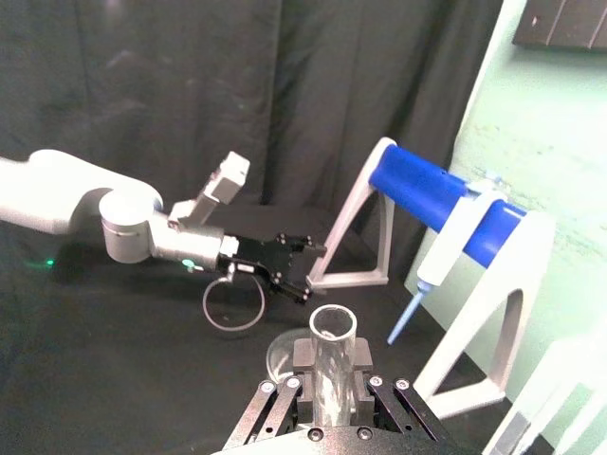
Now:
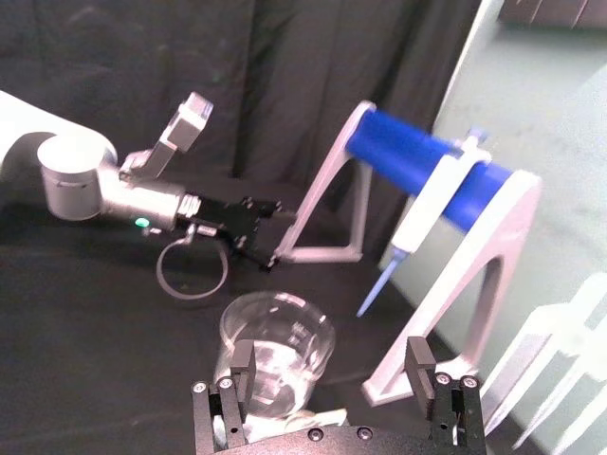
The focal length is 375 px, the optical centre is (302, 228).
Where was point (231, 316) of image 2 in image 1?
[275, 351]
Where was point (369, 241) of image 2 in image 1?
[395, 259]
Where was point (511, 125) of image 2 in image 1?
[532, 144]
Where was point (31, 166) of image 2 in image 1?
[91, 215]
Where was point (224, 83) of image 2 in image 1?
[252, 119]
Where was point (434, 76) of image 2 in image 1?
[453, 98]
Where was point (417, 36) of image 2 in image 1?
[434, 61]
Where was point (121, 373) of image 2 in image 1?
[177, 402]
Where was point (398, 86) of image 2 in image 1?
[418, 110]
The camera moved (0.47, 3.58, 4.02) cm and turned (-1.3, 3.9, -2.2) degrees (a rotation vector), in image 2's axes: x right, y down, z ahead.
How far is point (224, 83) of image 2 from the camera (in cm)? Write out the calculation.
In image 1: (252, 119)
Lens distortion: small
Without the rotation = (252, 119) rotated by (1.3, -3.9, 2.2) degrees = (230, 106)
Parallax in y = 106 - 83 = 23 px
Pixels from centre = 106 - 228 = -122 px
Depth = (focal length * move down - pixels from centre * move ahead) / parallax = (375 * 3.58 - (-122) * 4.02) / 23 = (1342.5 - (-490.44)) / 23 = 1832.94 / 23 = 79.7 cm
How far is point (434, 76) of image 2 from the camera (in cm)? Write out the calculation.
In image 1: (453, 98)
Lens distortion: small
Without the rotation = (453, 98) rotated by (1.3, -3.9, 2.2) degrees = (430, 97)
Parallax in y = 97 - 76 = 21 px
Pixels from centre = 97 - 228 = -131 px
Depth = (focal length * move down - pixels from centre * move ahead) / parallax = (375 * 3.58 - (-131) * 4.02) / 21 = (1342.5 - (-526.62)) / 21 = 1869.12 / 21 = 89.0 cm
